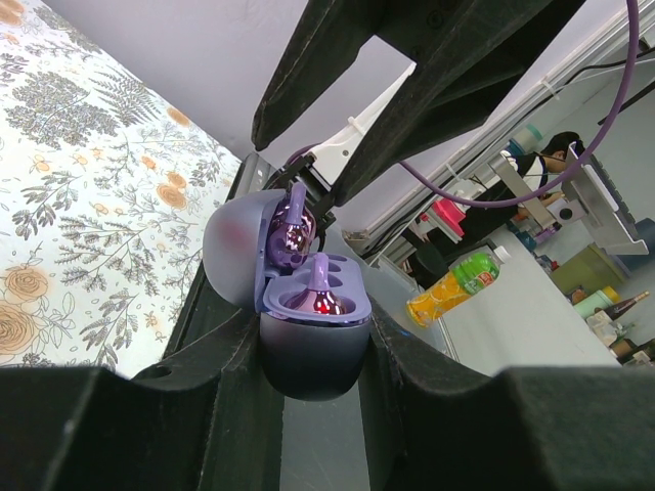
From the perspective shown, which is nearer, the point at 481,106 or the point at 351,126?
the point at 481,106

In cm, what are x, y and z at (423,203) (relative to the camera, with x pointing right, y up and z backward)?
(20.2, 9.0, -78.3)

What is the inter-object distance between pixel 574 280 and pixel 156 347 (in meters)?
2.659

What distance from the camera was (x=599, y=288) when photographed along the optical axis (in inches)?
90.85

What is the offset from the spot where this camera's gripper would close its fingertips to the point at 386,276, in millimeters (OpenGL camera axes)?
(144, -41, -709)

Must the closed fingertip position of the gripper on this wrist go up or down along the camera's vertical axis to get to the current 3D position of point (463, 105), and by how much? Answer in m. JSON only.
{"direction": "up", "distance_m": 0.072}

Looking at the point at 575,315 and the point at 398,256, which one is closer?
the point at 398,256

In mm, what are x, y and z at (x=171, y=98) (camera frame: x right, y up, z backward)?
(-256, 260, -690)

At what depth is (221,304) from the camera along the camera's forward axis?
0.432 meters

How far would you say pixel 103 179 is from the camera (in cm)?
42.2

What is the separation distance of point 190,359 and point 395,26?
0.146 m

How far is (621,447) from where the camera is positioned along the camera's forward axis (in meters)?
0.030

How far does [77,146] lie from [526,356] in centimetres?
242.4

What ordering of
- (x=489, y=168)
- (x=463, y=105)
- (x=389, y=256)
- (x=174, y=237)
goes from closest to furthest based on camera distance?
(x=463, y=105), (x=174, y=237), (x=489, y=168), (x=389, y=256)

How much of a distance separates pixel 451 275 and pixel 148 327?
1.897 ft

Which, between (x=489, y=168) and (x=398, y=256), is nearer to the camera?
(x=489, y=168)

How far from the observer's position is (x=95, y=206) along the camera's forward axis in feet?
1.276

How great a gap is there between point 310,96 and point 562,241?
311.4cm

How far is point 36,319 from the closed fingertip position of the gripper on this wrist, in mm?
239

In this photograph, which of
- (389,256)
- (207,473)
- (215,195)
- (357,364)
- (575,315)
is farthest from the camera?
(575,315)

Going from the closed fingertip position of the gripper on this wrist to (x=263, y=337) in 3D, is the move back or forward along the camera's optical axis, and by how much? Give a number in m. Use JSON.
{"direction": "back", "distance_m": 0.053}

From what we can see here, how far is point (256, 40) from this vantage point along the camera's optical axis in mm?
646

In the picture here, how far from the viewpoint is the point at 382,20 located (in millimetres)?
158

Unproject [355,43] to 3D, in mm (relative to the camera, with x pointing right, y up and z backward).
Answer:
(13, 73, -142)

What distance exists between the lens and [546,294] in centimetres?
240.4

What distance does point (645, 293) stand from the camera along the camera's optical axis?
2.150 m

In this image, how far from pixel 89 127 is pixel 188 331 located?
278 mm
